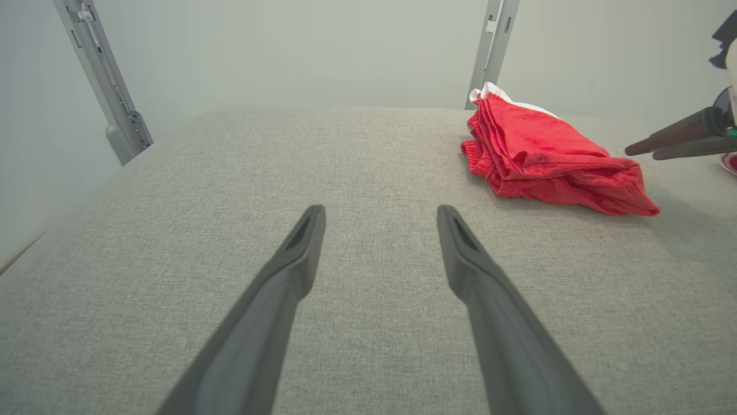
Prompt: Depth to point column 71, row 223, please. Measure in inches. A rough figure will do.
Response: 10 inches

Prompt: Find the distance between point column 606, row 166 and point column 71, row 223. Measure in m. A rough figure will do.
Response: 0.50 meters

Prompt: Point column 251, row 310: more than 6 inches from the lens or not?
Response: Nope

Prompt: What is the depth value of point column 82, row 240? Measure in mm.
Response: 237 millimeters

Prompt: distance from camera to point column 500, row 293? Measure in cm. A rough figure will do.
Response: 7 centimeters

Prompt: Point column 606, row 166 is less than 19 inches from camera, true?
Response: Yep

